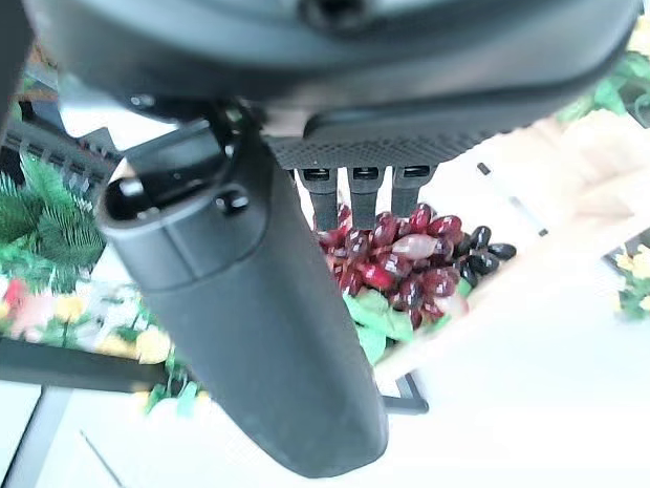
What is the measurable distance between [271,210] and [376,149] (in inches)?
1.36

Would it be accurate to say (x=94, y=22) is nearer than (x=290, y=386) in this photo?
Yes

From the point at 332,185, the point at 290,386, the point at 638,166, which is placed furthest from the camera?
the point at 638,166

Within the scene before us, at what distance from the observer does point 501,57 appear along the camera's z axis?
0.146 feet

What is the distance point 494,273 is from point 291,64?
0.978 ft

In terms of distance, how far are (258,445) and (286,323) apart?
0.114ft

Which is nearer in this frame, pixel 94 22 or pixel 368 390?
pixel 94 22

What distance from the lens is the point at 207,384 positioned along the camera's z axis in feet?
0.20

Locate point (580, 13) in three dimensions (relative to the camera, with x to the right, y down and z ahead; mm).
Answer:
(33, -30, 41)

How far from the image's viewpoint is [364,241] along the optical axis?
0.958 ft

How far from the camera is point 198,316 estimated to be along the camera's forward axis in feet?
0.17

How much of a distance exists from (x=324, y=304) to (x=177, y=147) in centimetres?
3.8

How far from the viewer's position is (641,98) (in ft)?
0.66

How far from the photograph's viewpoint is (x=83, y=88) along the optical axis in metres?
0.05

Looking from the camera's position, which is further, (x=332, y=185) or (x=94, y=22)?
(x=332, y=185)

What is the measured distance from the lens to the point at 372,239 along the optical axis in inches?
11.50

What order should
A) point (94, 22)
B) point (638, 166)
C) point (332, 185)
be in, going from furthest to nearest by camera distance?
point (638, 166) > point (332, 185) > point (94, 22)

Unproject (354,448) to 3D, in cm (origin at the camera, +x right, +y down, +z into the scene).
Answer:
(0.7, 4.9, 7.4)

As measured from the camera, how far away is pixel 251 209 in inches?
1.97

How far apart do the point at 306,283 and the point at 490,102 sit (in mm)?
44

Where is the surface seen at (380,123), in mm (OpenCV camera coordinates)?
(10, -22, 59)

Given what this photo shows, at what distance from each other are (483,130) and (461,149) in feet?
0.04

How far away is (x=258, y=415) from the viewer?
63 mm
